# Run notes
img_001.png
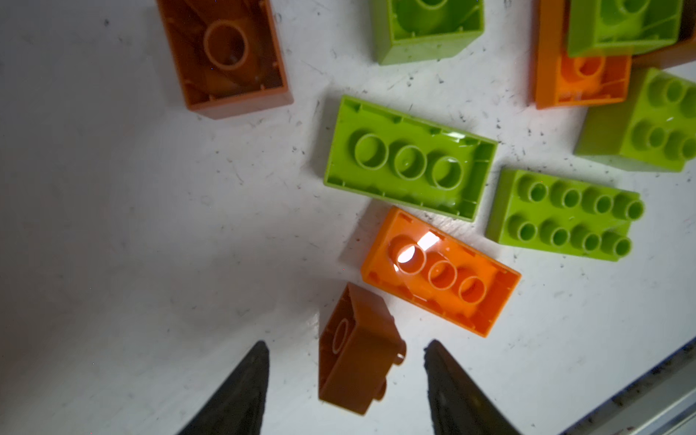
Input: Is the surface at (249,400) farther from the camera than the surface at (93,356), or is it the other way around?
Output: The surface at (93,356), I'd say.
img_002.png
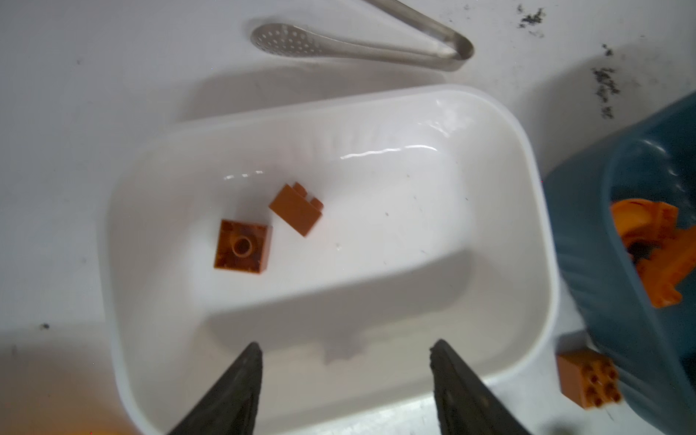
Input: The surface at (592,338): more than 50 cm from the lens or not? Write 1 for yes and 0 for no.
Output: 0
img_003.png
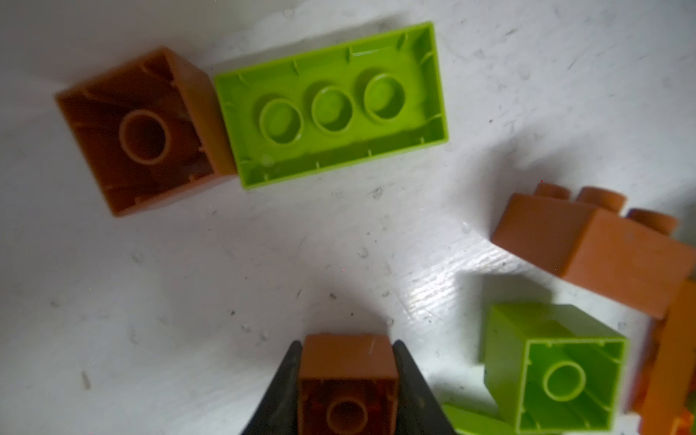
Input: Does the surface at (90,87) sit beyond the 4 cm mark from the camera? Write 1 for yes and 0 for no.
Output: 1
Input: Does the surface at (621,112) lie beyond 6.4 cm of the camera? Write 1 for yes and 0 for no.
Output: 1
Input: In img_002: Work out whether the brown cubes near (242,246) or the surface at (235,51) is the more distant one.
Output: The surface at (235,51).
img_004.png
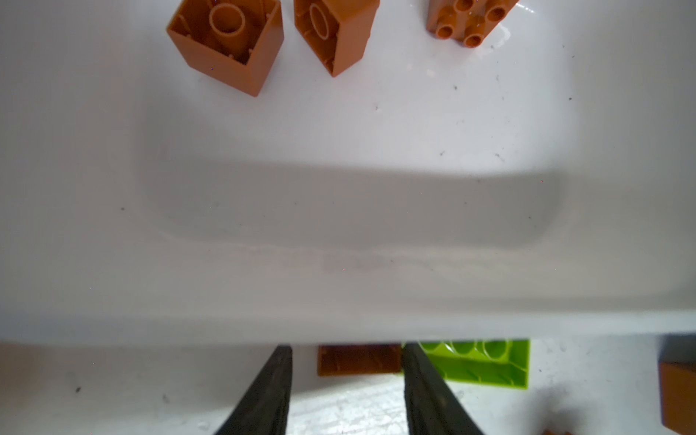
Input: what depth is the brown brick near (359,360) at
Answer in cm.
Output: Maybe 9.6 cm.
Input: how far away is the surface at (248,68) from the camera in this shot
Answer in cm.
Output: I'd say 9.3 cm.
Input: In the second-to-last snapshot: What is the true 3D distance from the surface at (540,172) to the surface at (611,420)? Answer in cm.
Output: They're about 7.7 cm apart.
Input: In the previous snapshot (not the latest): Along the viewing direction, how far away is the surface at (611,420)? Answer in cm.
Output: Close to 8.2 cm.
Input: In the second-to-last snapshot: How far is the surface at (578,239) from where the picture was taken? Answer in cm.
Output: I'd estimate 6.4 cm.
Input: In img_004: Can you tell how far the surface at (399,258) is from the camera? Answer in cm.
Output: Looks like 12.1 cm.
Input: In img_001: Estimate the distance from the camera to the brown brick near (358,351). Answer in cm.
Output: About 9.0 cm from the camera.
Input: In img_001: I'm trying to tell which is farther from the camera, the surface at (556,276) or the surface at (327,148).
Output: The surface at (556,276) is further away.
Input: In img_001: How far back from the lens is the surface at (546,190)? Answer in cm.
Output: 10.4 cm from the camera.
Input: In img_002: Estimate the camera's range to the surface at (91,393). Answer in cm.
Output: It's about 18.1 cm away.
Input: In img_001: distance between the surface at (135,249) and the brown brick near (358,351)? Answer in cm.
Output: It's about 10.0 cm.
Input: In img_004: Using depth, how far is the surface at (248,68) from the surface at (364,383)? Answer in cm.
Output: Around 13.4 cm.
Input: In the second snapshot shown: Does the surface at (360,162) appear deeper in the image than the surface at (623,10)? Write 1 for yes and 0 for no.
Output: 0
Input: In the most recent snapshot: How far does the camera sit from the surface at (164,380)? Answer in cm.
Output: 10.3 cm from the camera.
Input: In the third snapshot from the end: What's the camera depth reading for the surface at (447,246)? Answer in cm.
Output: Approximately 20.7 cm.
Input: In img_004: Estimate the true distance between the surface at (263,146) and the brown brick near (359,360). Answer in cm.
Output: The distance is about 9.4 cm.
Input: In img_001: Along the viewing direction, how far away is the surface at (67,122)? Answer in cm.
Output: Roughly 9.3 cm from the viewpoint.
